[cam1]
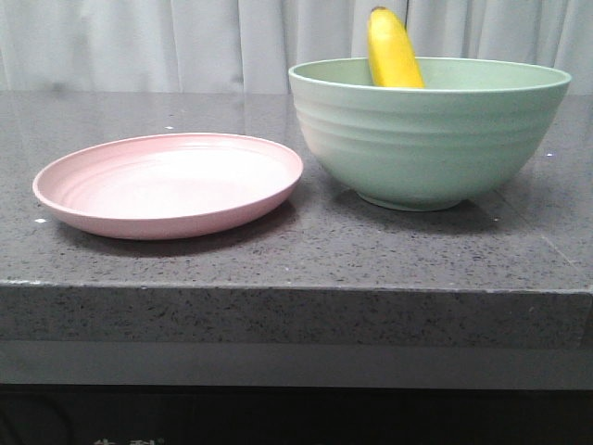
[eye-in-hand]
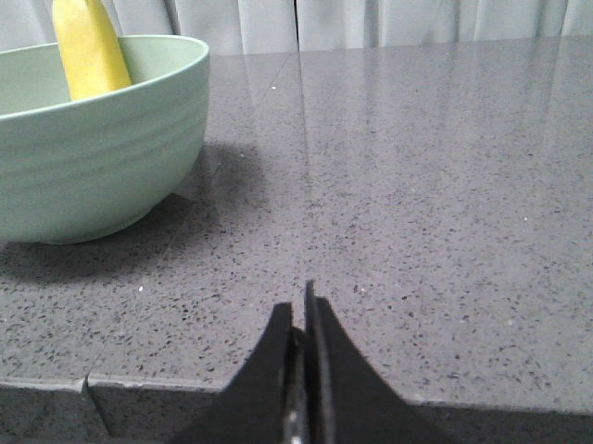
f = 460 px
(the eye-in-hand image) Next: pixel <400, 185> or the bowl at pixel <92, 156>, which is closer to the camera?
The bowl at pixel <92, 156>
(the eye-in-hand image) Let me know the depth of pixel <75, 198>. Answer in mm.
230 mm
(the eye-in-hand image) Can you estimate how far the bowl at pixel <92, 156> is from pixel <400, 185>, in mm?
195 mm
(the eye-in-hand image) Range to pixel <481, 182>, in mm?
309 mm
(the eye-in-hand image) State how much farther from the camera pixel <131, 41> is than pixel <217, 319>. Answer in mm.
141 mm
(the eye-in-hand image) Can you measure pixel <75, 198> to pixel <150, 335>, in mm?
80 mm
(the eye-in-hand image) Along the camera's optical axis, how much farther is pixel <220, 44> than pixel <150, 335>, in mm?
537 mm
